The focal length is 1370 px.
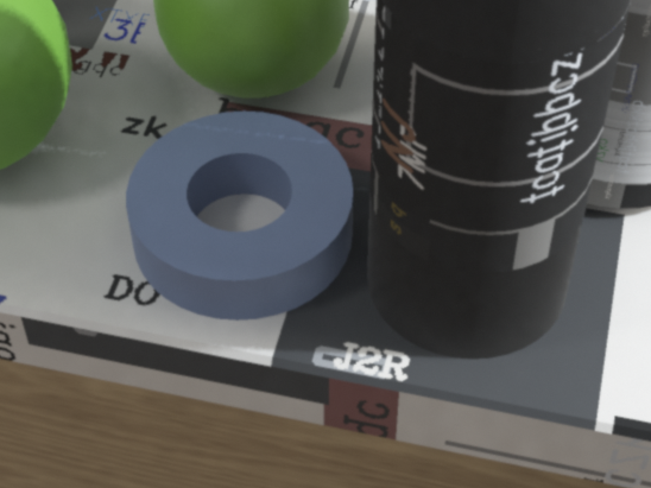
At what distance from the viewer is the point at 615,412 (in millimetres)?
386

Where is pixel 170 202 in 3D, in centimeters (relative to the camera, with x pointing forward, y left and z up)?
(41.1, 4.7, 1.2)

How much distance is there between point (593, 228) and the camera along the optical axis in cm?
42.9

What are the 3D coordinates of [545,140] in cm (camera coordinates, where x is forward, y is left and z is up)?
(33.1, -5.3, 2.5)

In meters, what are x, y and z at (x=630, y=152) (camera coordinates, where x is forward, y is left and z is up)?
(0.407, -0.089, 0.027)

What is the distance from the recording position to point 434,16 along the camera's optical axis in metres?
0.31

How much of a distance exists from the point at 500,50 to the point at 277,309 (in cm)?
12.8

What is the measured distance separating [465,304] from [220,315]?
0.07 m

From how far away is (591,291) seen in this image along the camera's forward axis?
16.26 inches

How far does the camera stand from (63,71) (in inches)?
16.64

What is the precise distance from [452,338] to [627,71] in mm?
89

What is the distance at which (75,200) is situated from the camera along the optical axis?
43.7 centimetres

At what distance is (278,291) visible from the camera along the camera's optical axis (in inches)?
15.73

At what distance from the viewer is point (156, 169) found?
1.377ft

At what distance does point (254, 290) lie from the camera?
1.299 ft
